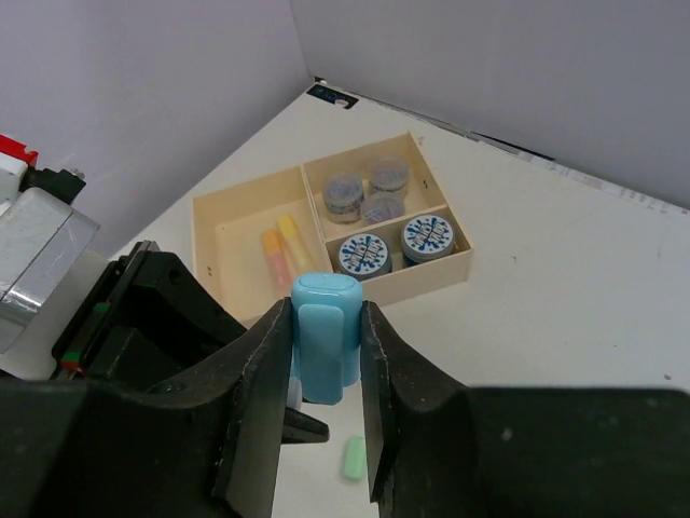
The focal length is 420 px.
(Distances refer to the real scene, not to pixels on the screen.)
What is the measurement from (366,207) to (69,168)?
1.399 feet

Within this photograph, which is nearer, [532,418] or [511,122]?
[532,418]

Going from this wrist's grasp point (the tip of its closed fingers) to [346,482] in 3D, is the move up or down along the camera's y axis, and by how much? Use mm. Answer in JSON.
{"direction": "down", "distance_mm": 212}

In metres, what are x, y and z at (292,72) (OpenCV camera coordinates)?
(-0.104, -0.381, 0.832)

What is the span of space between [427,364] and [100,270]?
158 millimetres

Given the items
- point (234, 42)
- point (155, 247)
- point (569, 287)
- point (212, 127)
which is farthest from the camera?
point (212, 127)

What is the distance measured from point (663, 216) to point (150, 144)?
2.482ft

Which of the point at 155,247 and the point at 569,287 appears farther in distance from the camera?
the point at 569,287

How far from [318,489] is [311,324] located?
1.232 ft

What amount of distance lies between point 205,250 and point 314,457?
30.4 centimetres

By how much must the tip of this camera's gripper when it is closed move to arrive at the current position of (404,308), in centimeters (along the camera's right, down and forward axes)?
(8.2, 3.8, 39.0)

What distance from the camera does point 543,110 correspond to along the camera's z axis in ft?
1.981

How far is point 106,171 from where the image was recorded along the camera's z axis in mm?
638

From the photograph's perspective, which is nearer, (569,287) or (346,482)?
(346,482)

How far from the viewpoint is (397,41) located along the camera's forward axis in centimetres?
67.3

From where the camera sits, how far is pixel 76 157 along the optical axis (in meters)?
0.596

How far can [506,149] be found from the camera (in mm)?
679

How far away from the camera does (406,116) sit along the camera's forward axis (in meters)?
0.737

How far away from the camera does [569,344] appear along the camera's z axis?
0.482 meters

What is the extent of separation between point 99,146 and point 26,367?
56.3cm

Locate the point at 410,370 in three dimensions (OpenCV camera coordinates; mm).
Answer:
(13, 22, 87)

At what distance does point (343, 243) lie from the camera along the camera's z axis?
525 mm

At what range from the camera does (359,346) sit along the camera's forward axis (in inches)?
5.67

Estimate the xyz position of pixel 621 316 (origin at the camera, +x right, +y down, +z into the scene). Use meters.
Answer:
(0.324, 0.060, 0.490)

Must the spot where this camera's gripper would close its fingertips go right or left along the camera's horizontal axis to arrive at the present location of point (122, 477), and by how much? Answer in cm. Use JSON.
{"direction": "left", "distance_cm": 1.7}

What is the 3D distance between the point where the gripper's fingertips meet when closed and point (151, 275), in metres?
0.087

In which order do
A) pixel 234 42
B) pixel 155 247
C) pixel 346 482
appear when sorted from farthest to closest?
pixel 234 42
pixel 346 482
pixel 155 247
